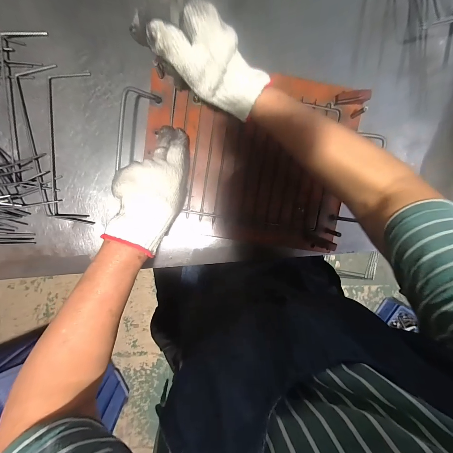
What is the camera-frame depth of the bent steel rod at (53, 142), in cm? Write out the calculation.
Edge pixels: (71, 73), (72, 221)
Physical span across the view ≈ 21.6 cm
Apparent span = √((72 - 71)² + (221 - 73)²) = 148 px
Focal length ≈ 230 px
Depth = focal length × physical span / apparent span = 230 × 21.6 / 148 = 33.6 cm
